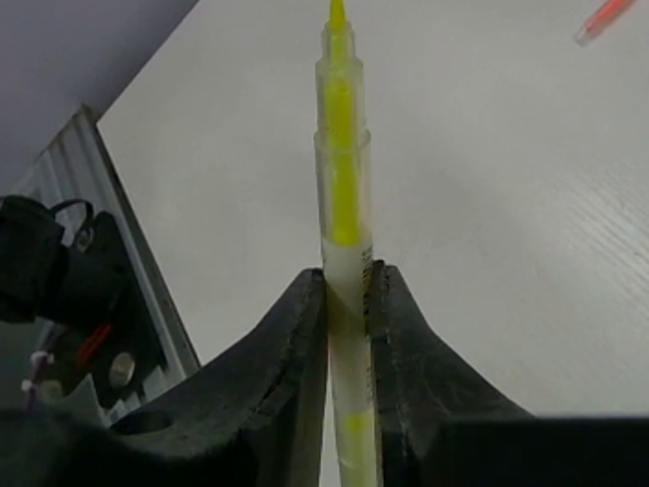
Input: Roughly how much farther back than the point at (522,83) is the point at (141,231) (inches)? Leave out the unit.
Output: 8
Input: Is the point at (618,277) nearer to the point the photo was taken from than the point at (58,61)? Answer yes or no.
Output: yes
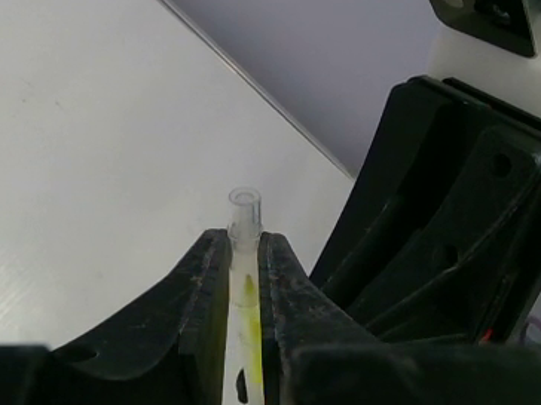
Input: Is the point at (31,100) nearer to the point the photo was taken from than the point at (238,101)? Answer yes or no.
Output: yes
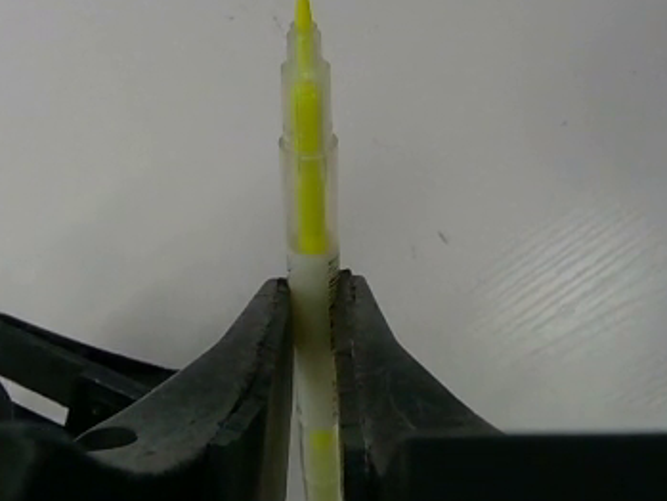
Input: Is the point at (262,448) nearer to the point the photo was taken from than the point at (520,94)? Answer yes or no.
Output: yes
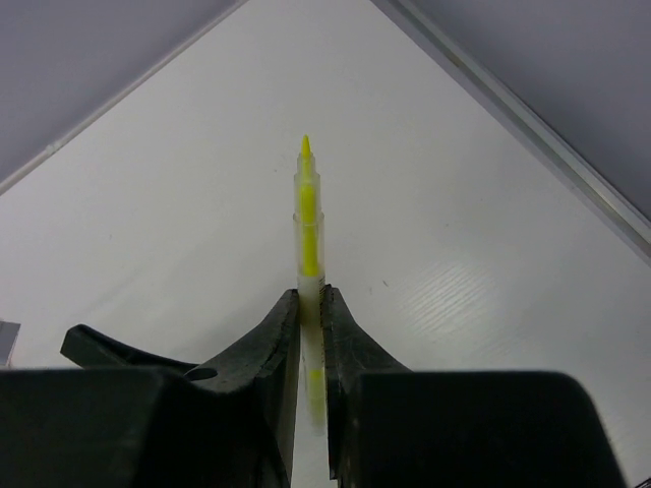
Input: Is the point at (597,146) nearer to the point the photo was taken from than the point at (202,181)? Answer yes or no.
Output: yes
